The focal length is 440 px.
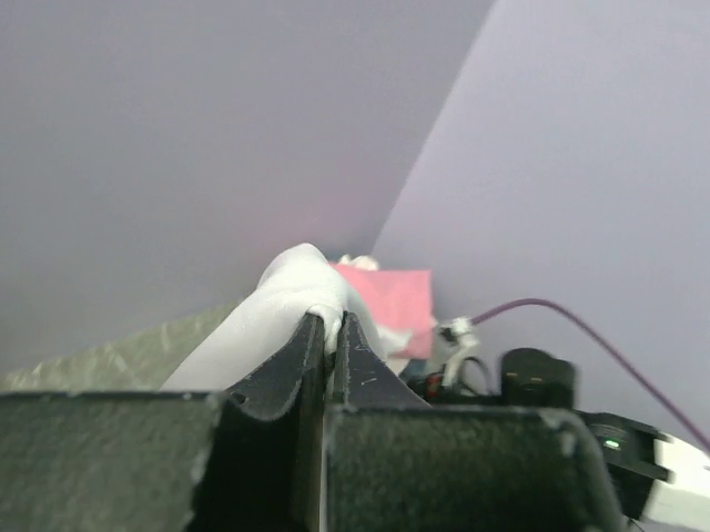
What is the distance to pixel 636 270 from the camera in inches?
26.31

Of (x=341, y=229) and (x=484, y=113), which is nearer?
(x=484, y=113)

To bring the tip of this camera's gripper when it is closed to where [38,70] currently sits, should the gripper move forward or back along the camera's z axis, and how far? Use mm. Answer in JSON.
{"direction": "forward", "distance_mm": 234}

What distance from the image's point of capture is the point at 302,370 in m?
0.092

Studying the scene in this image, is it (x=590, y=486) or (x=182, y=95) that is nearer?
(x=590, y=486)

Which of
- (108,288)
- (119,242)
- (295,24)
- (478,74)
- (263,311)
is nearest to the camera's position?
(263,311)

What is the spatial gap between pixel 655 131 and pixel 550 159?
0.488 feet

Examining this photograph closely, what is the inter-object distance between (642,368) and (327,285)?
0.733 meters

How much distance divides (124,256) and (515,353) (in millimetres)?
507

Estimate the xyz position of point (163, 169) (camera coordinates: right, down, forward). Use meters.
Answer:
(-0.234, -0.123, 0.534)

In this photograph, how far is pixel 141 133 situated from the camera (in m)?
0.485

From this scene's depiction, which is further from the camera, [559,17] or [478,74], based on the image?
[478,74]

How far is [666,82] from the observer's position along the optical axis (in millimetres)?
587

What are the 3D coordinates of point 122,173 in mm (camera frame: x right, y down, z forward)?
(-269, -111, 503)

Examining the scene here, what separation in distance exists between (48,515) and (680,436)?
87.2 cm

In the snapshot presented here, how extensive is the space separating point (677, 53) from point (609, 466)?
0.540 m

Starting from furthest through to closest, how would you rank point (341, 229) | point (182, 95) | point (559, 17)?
1. point (341, 229)
2. point (559, 17)
3. point (182, 95)

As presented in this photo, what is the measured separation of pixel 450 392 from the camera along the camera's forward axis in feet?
1.510

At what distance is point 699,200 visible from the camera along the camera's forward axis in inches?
23.31

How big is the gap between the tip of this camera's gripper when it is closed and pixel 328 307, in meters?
0.010

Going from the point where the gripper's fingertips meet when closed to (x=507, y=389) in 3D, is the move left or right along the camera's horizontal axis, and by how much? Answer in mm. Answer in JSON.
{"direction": "right", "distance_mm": 152}

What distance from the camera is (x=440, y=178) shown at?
87.5 cm

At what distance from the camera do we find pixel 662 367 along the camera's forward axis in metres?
0.671

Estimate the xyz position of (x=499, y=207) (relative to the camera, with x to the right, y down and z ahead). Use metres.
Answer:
(0.271, -0.113, 0.803)

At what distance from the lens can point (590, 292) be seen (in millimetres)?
723

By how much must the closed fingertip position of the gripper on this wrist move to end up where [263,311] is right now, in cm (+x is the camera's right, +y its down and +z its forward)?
(-2.6, -0.2, 0.5)

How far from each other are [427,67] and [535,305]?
46.3 centimetres
